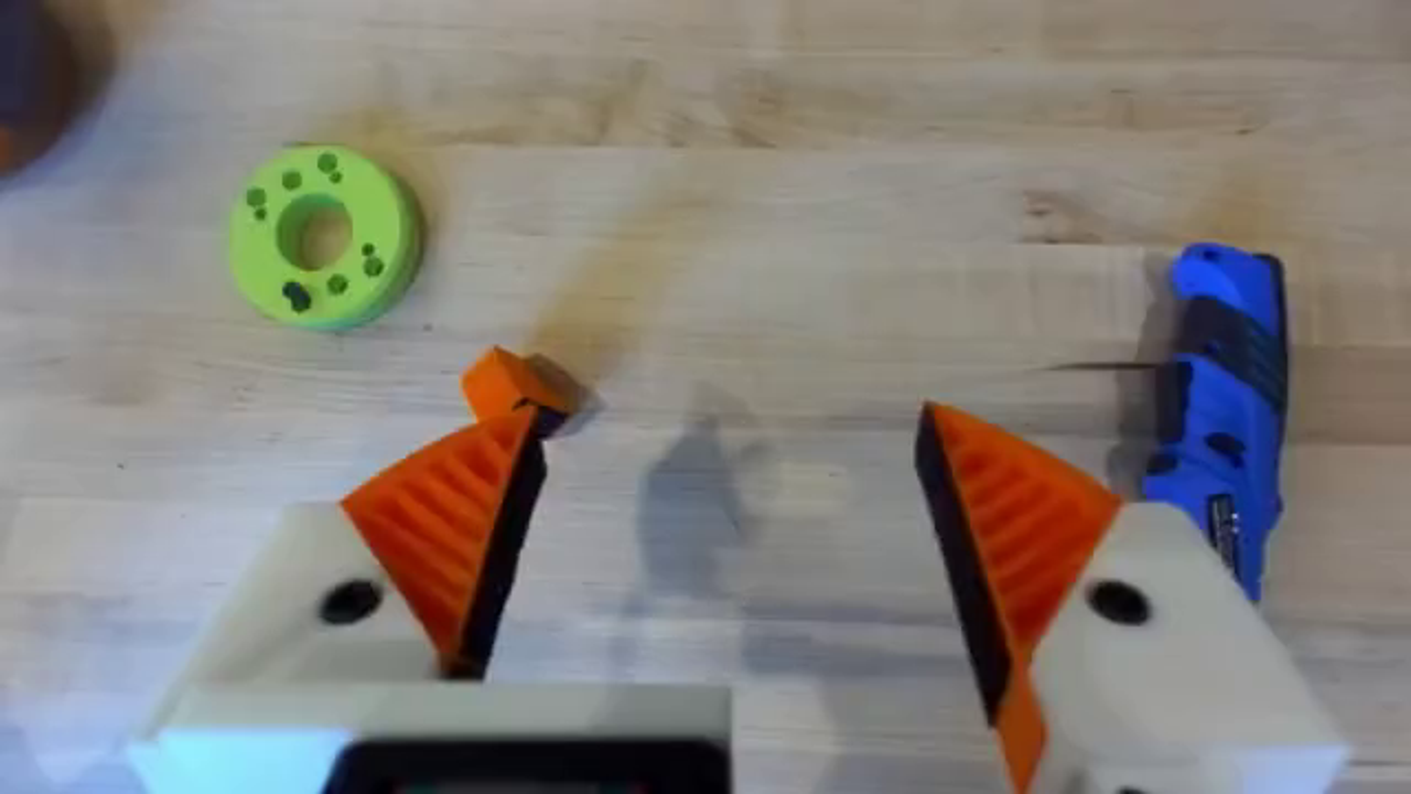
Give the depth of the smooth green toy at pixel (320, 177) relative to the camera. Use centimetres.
approximately 38.8 centimeters
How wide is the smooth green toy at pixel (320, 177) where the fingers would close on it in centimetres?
approximately 9.0 centimeters
